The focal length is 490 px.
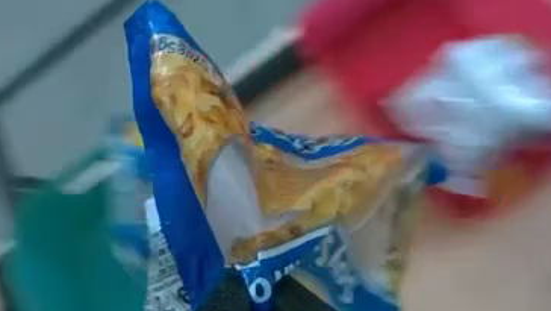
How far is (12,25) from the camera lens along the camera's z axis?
1.867 m

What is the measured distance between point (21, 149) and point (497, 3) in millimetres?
1647

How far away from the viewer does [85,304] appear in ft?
1.139

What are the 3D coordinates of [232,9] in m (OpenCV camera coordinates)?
(-0.140, -0.447, 1.566)

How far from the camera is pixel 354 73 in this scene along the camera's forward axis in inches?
16.12

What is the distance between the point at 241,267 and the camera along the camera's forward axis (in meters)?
0.094

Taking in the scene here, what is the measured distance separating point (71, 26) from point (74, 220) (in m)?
1.614

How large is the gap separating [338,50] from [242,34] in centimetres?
115.1

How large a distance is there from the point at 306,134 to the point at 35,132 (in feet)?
4.968

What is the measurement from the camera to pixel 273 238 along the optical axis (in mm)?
99

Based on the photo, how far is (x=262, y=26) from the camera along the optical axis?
4.941 ft

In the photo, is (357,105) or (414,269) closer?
(414,269)

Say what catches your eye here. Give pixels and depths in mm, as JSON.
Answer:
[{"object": "yellow-and-blue noodle packet", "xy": [252, 187], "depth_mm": 102}]

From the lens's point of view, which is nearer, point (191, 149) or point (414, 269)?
point (191, 149)

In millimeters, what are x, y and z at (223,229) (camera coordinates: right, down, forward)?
(-11, 15, 99)

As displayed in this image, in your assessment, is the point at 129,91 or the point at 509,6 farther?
the point at 129,91

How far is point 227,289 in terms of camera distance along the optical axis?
90 millimetres

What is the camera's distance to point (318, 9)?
0.368 m
